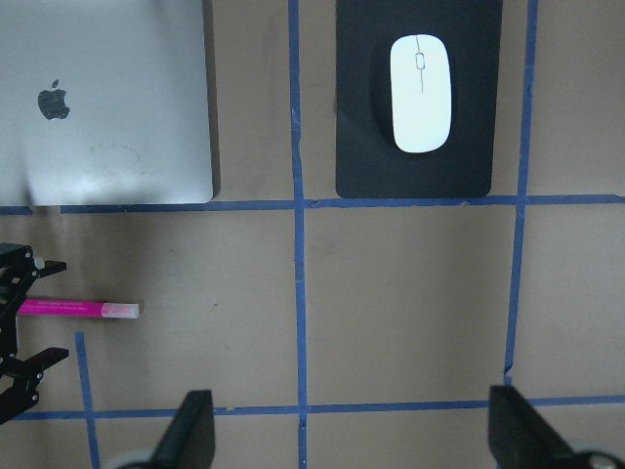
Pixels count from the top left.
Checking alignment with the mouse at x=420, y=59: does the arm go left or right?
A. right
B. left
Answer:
A.
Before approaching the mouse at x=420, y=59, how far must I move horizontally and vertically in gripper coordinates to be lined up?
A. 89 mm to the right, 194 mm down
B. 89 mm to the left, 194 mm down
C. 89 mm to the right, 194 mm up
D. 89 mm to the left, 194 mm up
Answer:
C.
